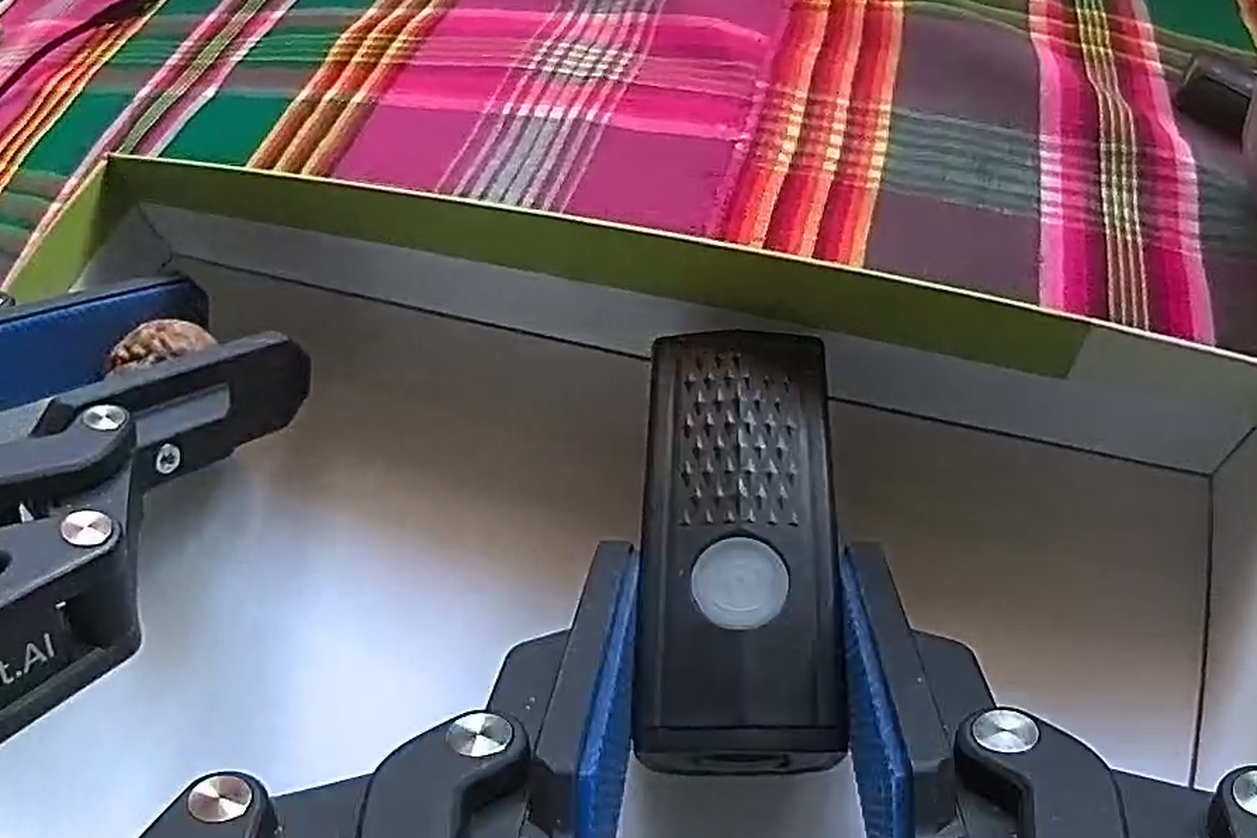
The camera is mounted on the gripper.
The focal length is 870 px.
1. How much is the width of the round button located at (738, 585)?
0.013 m
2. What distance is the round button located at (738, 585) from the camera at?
0.111 m
